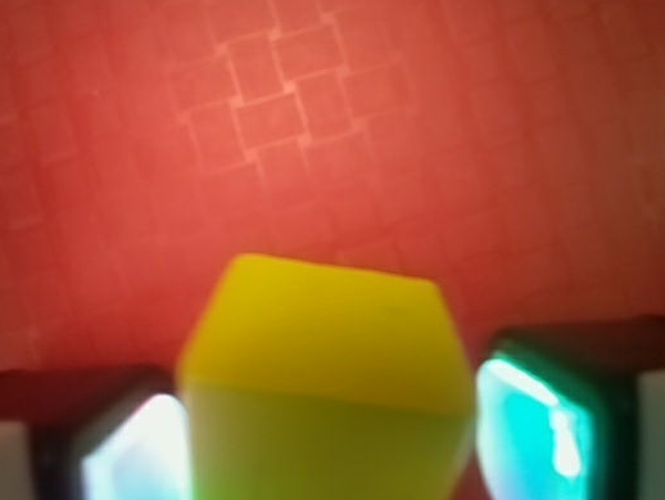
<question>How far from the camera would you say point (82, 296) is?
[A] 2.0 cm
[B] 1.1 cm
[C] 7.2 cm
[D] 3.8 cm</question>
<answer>[C]</answer>
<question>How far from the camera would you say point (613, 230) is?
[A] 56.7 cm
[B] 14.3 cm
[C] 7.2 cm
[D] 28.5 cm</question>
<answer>[C]</answer>
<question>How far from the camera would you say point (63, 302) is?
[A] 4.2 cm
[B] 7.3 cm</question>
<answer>[B]</answer>
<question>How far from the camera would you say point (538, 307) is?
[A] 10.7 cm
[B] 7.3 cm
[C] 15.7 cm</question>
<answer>[B]</answer>
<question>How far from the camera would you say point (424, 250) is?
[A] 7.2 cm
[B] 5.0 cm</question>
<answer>[A]</answer>
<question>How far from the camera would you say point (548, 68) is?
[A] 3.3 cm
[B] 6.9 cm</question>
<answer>[B]</answer>
